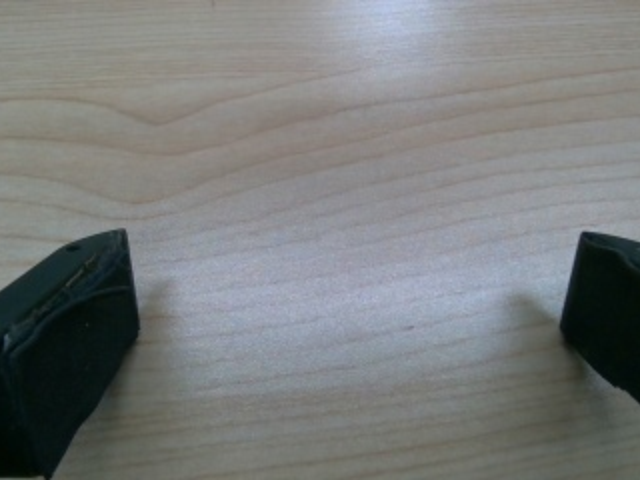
[request] Say which is more distant from the camera: the point at [75, 357] or the point at [23, 257].
[reply] The point at [23, 257].
[request] Quick one: depth of the point at [387, 181]? Roughly is fine.
[reply] 11 cm.
[request] I'd like the distance from the camera to the point at [483, 329]. Roughly is fine.
[reply] 10 cm.
[request] What is the distance between the camera and the point at [57, 123]? Roughly is fine.
[reply] 12 cm.
[request] what is distance between the point at [483, 329] and the point at [387, 181]
Roughly is fine.
[reply] 4 cm.
[request] So how far away from us is the point at [479, 291] in this picture? Roughly is fine.
[reply] 10 cm.
